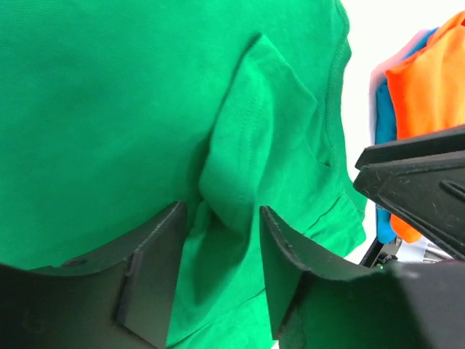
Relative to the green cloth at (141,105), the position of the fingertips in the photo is lower.
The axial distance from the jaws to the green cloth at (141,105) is 23 millimeters.
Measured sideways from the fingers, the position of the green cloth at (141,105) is 35 millimeters to the left.
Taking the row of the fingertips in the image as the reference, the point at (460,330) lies below it.
